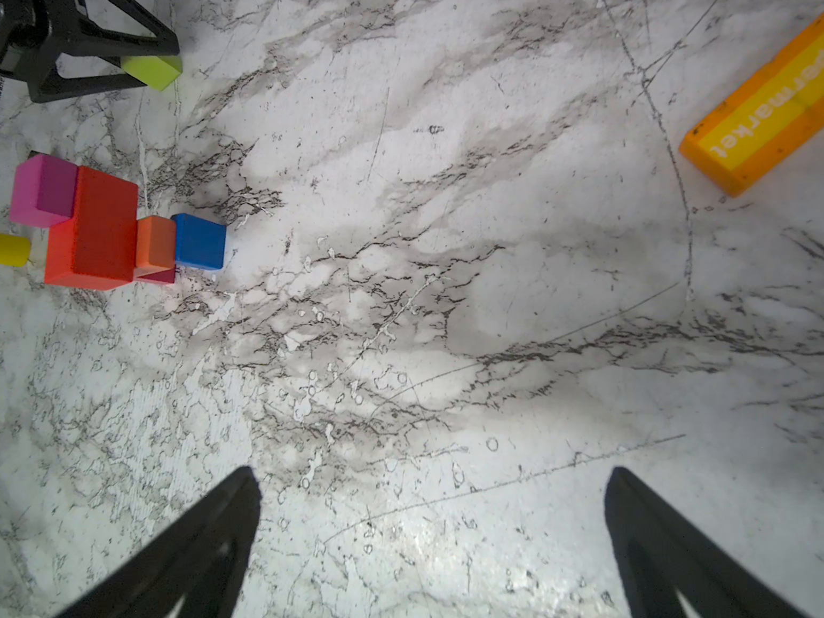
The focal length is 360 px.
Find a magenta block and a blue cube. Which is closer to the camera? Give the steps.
Magenta block: pixel (41, 191), depth ≈ 18.6 cm
Blue cube: pixel (200, 242), depth ≈ 24.0 cm
Compare the depths: 18.6 < 24.0
Closer to the camera: magenta block
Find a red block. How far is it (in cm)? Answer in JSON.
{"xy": [94, 232], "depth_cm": 20.2}
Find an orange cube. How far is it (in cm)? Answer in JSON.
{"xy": [156, 243], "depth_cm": 21.9}
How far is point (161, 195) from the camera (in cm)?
29.5
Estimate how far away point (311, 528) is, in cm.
19.5
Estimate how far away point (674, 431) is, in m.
0.14
